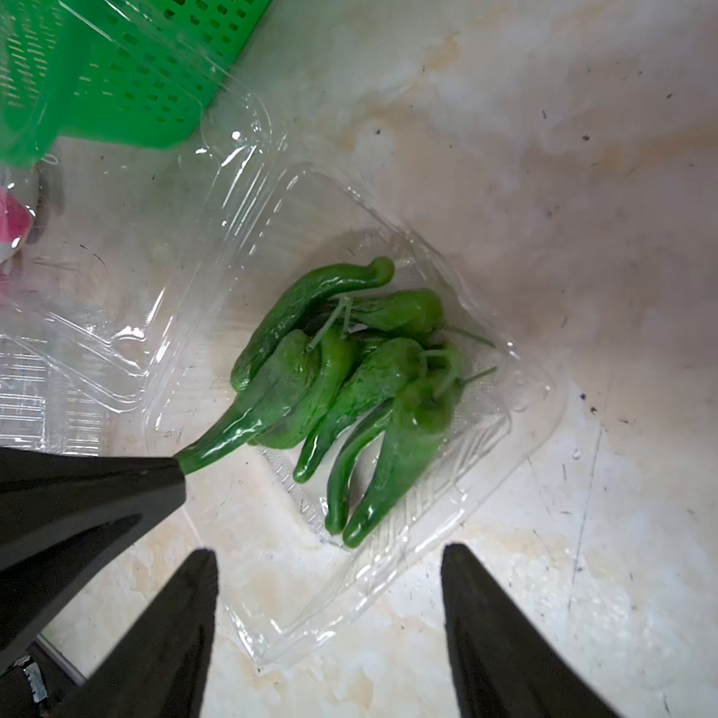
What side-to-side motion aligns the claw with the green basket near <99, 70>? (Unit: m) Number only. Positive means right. -0.106
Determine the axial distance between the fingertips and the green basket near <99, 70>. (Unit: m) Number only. 0.159
